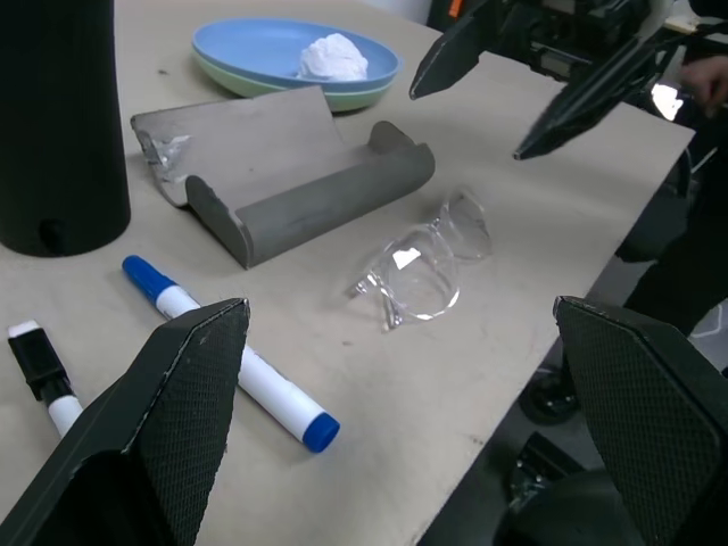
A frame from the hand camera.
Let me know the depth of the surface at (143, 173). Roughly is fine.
9 in
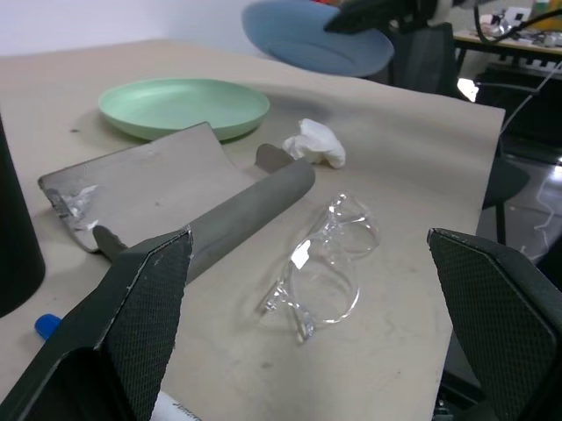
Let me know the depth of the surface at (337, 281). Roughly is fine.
7 in
